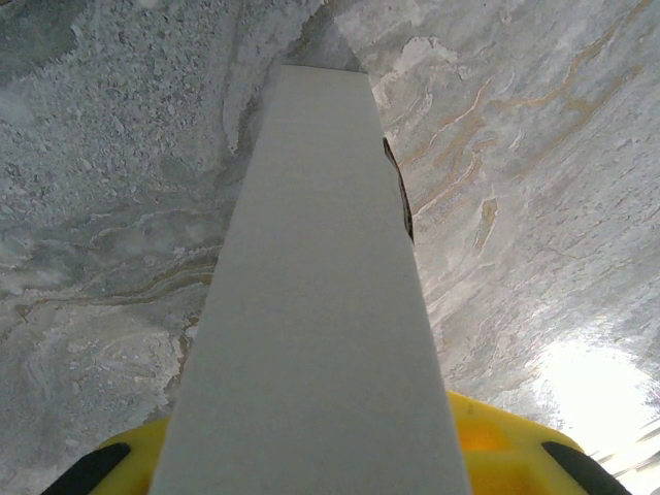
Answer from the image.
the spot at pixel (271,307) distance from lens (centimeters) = 6.4
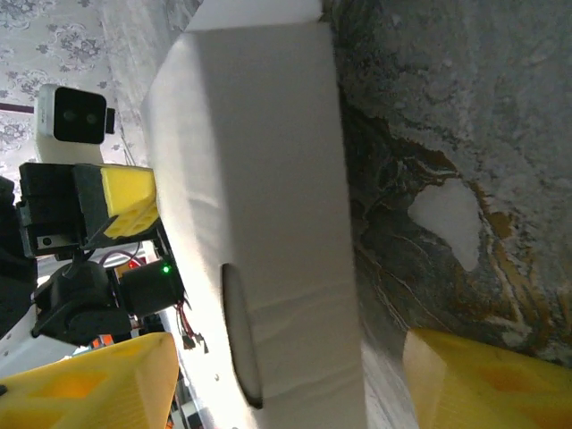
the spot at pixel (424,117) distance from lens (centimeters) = 8.0
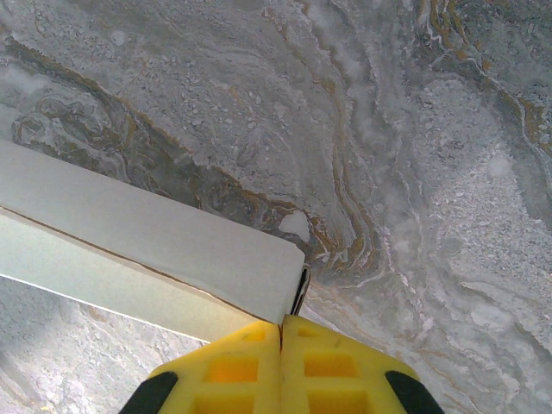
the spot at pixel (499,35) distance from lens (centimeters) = 19.4
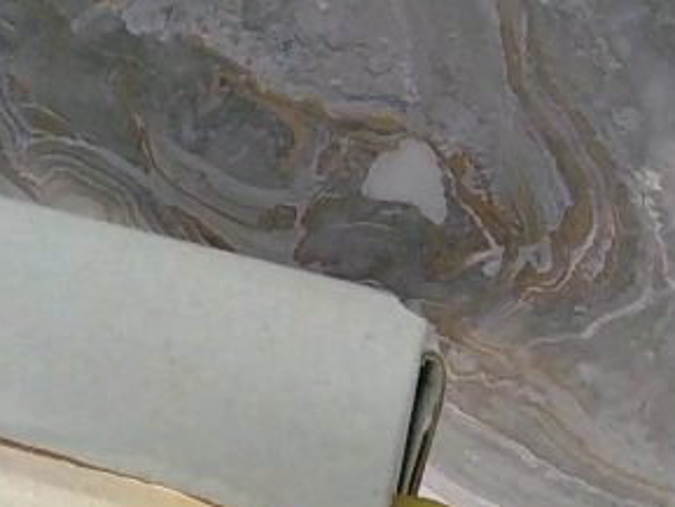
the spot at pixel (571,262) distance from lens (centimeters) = 21.8
